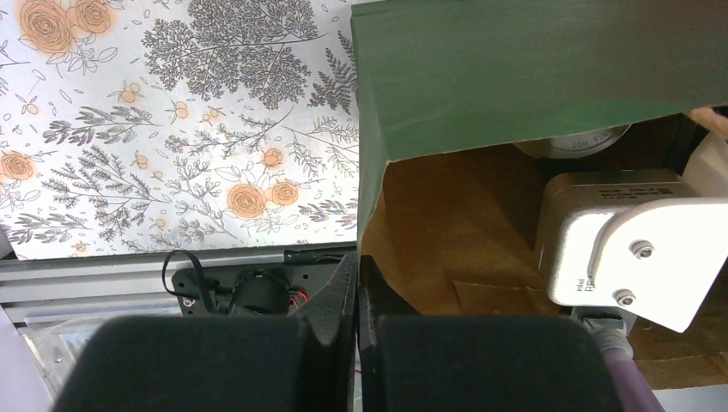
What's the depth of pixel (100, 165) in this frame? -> approximately 362 millimeters
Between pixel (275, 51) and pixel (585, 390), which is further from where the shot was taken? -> pixel (275, 51)
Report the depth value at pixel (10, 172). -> approximately 361 millimeters
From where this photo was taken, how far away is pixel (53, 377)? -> approximately 471 millimeters
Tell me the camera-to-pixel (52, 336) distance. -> approximately 446 millimeters
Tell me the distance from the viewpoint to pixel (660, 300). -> approximately 115 millimeters
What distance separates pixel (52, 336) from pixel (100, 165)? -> approximately 246 millimeters
